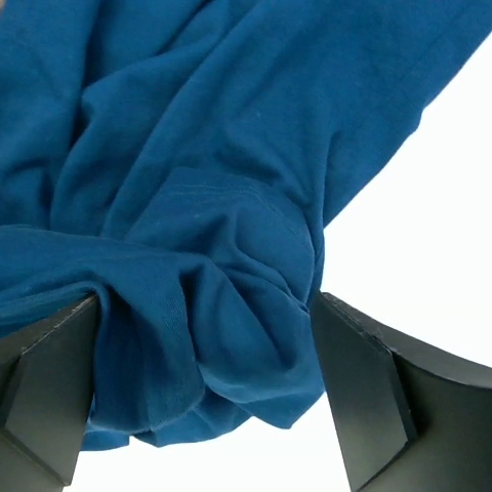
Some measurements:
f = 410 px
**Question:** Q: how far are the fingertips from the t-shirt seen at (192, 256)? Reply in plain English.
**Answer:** The gap is 1.9 cm.

